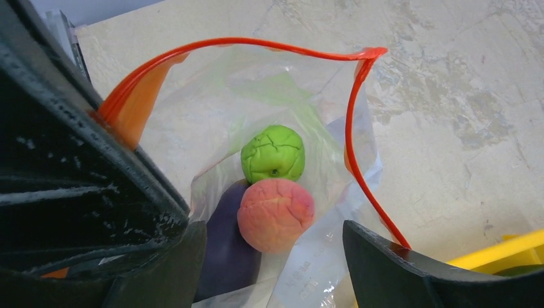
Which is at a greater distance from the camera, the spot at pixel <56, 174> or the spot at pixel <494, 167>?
the spot at pixel <494, 167>
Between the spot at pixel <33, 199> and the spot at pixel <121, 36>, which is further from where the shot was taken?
the spot at pixel <121, 36>
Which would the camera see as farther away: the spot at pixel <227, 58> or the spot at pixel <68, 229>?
the spot at pixel <227, 58>
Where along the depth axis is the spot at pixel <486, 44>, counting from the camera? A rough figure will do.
about 41 cm
